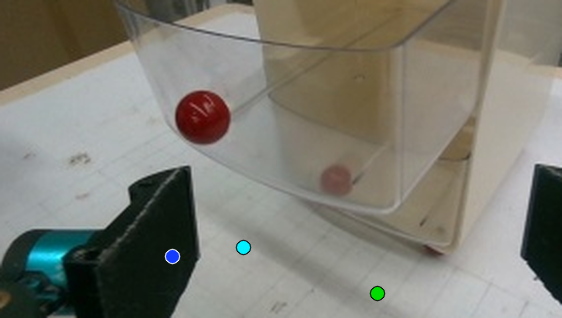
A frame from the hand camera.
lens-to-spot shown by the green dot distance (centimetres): 22.7
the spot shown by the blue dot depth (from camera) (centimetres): 8.9
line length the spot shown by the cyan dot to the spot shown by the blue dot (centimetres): 18.2
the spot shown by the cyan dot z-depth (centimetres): 26.8
